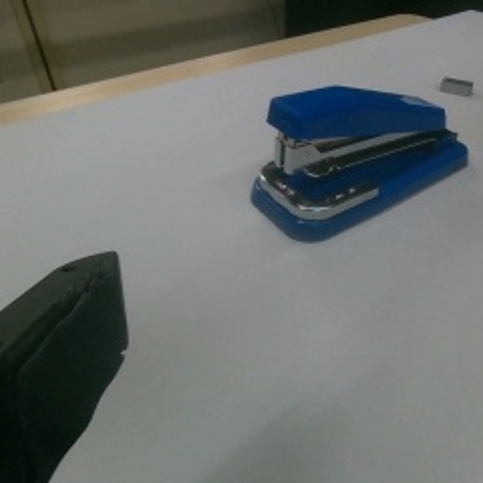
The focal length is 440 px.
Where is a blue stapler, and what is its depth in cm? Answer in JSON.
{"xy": [367, 145], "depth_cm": 23.5}
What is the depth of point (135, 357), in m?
0.166
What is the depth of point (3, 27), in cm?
116.0
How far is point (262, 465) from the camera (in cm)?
13.7
